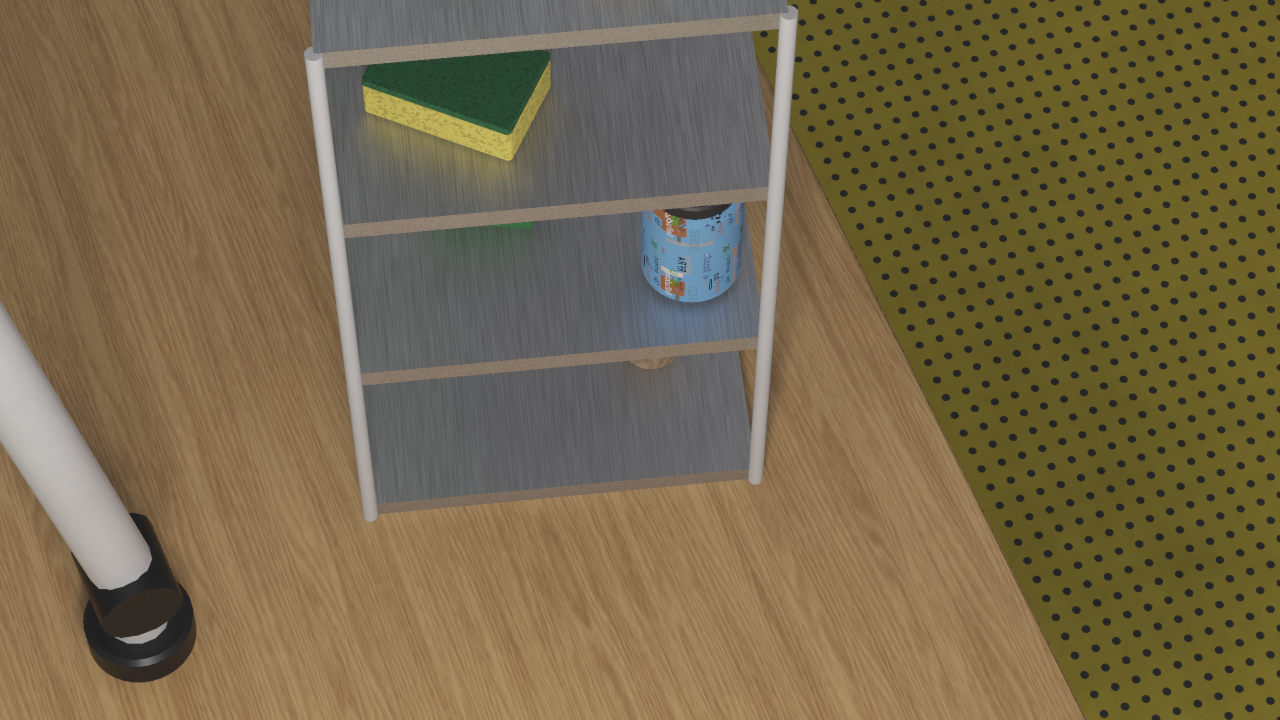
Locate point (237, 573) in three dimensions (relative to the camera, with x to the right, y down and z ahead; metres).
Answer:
(-0.314, 0.167, 2.680)

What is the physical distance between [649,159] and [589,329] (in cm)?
20.3

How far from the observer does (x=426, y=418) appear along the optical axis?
2735 mm

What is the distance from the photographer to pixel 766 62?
12.649 feet

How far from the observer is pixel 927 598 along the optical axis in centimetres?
267.3

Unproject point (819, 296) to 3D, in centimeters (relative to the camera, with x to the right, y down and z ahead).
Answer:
(14.7, -5.2, 281.7)

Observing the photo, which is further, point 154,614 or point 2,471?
point 2,471

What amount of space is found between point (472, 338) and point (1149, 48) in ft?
5.041

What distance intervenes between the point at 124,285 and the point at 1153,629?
1206 mm

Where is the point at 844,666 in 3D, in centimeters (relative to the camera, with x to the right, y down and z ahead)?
(15.7, 23.6, 264.1)

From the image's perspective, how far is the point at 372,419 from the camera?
273.4 centimetres

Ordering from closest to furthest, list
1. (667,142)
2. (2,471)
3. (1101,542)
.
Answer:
(667,142), (2,471), (1101,542)

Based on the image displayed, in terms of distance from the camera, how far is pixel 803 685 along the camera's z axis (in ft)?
8.638

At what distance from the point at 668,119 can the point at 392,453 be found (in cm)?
45.1

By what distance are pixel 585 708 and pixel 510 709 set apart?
5.7 centimetres

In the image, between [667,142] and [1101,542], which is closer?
[667,142]

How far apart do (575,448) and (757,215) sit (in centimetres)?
27.7

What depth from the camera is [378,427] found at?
273.0 cm

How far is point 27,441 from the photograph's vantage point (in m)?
2.314

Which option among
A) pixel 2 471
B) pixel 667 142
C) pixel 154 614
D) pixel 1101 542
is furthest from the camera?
pixel 1101 542

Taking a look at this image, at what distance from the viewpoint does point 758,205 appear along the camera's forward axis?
2863 millimetres

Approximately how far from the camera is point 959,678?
2.637 m
